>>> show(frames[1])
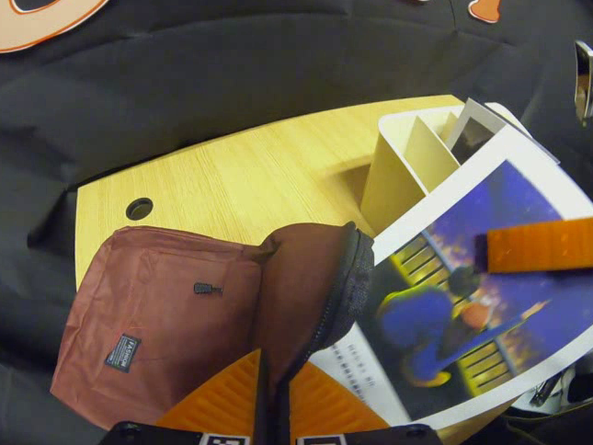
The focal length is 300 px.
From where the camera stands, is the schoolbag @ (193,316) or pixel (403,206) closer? The schoolbag @ (193,316).
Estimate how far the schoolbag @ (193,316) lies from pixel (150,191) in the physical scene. 327 millimeters.
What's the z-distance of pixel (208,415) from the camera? 75 millimeters.
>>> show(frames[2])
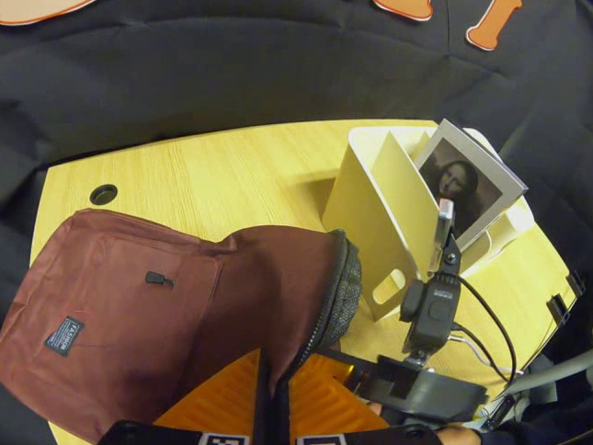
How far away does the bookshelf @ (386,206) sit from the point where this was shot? 351 millimeters.
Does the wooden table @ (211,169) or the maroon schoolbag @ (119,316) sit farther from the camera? The wooden table.
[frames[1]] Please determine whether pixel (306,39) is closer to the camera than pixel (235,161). Yep.
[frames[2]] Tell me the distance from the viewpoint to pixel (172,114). 501 millimeters.
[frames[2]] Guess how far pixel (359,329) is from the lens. 408 millimeters.
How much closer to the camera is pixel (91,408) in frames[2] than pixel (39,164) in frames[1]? 188 millimeters.
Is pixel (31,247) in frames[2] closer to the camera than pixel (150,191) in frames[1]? Yep.
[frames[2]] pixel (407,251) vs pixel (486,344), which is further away Pixel (486,344).
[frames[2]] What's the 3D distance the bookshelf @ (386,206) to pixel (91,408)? 439 millimeters.
